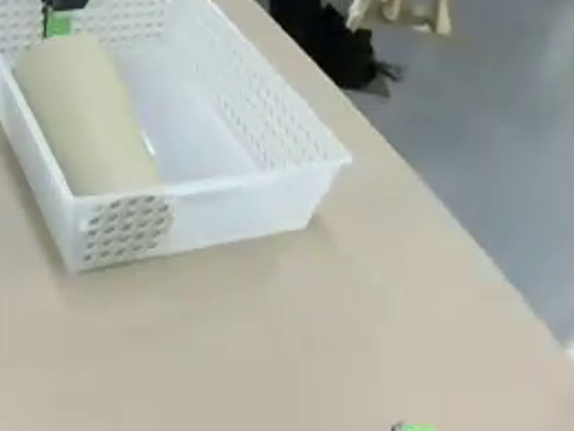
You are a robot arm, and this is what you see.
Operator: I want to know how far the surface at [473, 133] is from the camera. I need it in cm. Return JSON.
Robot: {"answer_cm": 256.0}
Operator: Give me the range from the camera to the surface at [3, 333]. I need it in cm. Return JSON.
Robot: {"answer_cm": 45.7}
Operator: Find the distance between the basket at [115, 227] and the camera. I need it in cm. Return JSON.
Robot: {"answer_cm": 49.5}
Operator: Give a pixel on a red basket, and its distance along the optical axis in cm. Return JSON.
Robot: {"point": null, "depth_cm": null}
